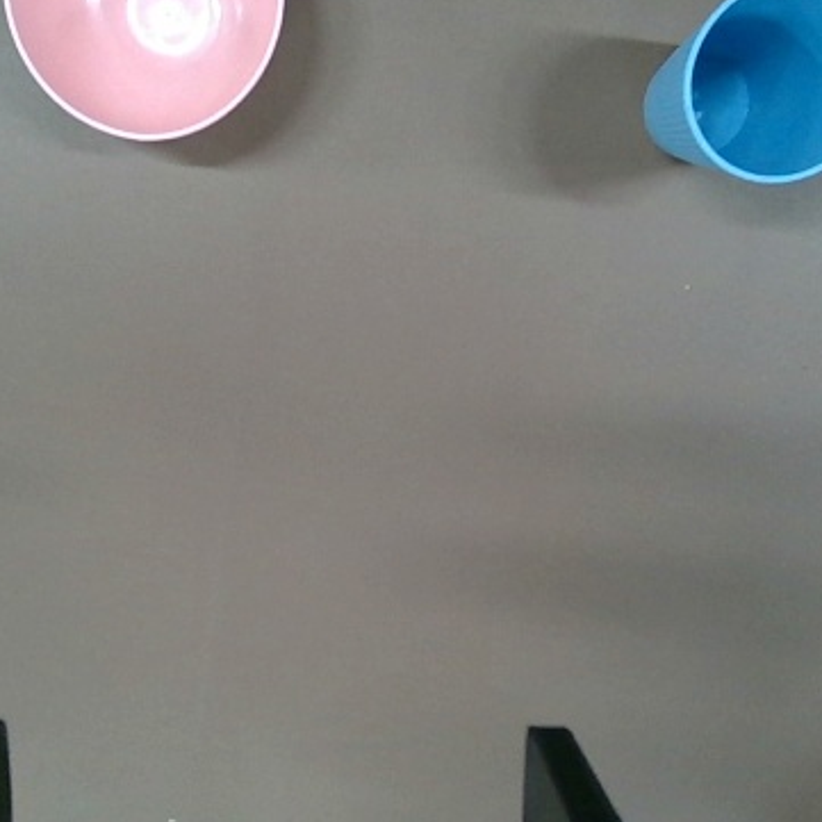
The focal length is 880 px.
Is a pink bowl in the frame?

Yes

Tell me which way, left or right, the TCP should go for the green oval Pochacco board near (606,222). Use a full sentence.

I don't see any green oval Pochacco board in this image.

Would a move to the left bring the gripper in line with the blue cup near (770,78)?

No

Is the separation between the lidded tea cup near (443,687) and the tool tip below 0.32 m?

I don't see any lidded tea cup in this image.

